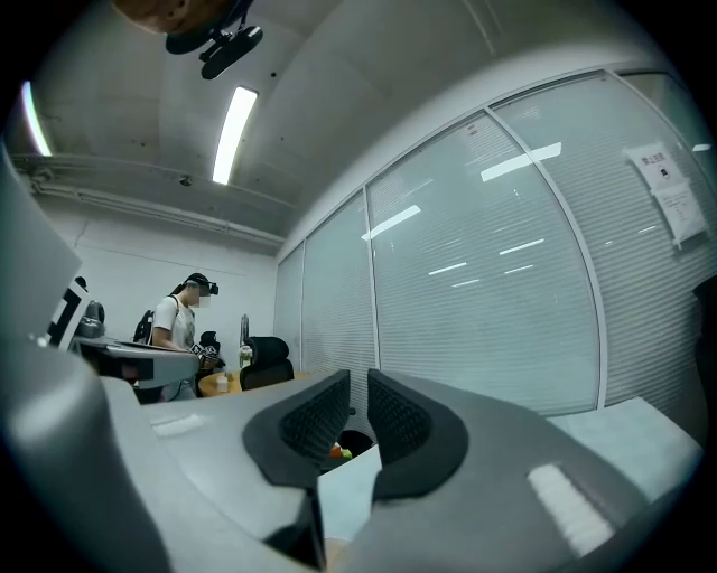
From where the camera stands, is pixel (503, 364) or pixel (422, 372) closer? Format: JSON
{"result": "pixel (503, 364)"}
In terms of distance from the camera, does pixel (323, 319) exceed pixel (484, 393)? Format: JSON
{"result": true}
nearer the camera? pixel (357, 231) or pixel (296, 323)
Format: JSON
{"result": "pixel (357, 231)"}
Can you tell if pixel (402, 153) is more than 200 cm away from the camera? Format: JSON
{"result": false}
